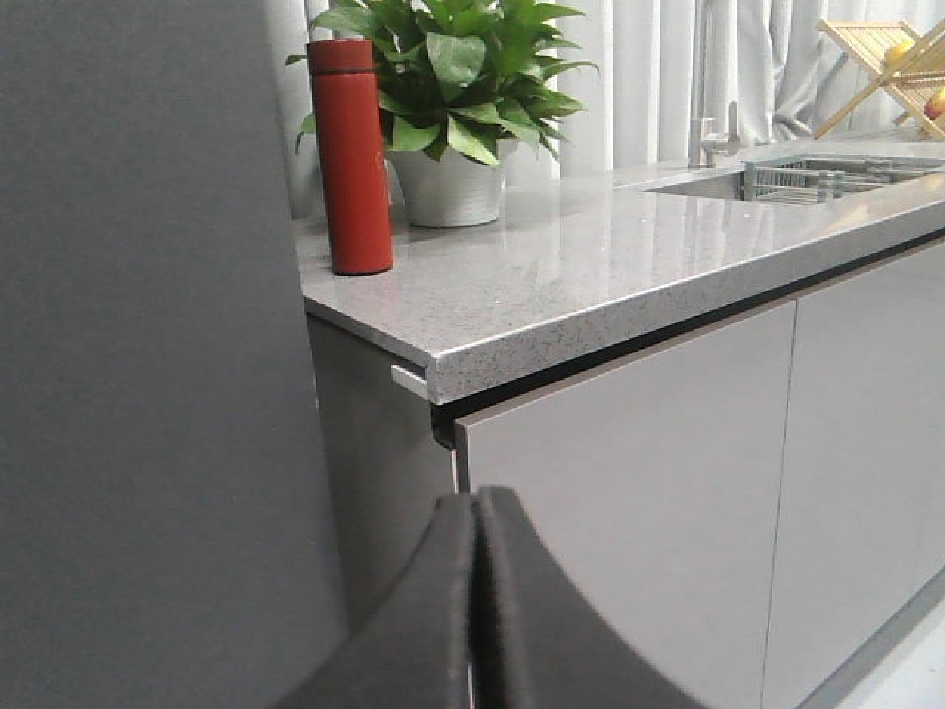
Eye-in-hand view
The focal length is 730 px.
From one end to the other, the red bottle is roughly 25cm.
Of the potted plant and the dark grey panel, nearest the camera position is the dark grey panel.
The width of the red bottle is 7cm.
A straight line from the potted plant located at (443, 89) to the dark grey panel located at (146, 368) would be 58cm long.
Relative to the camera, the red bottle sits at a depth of 78cm.
